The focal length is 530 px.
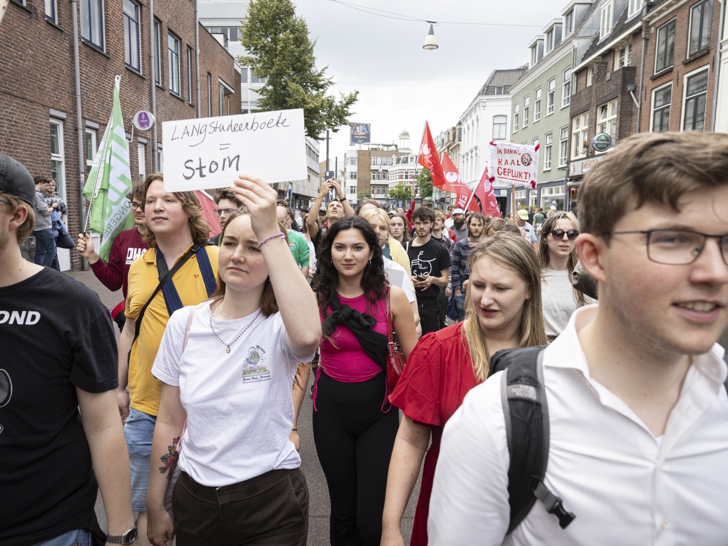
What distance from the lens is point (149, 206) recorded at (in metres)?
2.90

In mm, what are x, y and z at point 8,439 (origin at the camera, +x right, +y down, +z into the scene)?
(-1072, 502, 1585)

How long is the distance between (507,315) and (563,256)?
183cm

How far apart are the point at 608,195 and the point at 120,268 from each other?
135 inches

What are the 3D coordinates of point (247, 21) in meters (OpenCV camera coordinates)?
(-5.32, -11.43, 24.16)

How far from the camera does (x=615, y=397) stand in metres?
1.11

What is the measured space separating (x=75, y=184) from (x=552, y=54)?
30.3 metres

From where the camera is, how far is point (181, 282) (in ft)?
9.30

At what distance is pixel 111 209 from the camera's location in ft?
14.9

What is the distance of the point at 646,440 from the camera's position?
3.61 feet

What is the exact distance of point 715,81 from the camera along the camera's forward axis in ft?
60.9

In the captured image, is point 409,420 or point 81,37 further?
point 81,37

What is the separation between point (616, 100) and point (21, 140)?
2451 cm

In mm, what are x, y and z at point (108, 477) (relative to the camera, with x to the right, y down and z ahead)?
(-871, 699, 1804)

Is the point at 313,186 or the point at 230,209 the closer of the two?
the point at 230,209

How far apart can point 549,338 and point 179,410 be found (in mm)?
2335

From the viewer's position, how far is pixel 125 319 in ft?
10.3

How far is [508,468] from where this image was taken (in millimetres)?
1151

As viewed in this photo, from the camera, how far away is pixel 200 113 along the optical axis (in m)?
22.1

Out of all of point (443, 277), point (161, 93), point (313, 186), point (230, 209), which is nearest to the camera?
point (230, 209)

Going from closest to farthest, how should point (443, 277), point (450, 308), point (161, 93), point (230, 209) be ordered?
1. point (230, 209)
2. point (443, 277)
3. point (450, 308)
4. point (161, 93)

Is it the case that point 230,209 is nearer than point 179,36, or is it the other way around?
point 230,209

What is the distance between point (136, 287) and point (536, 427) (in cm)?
238
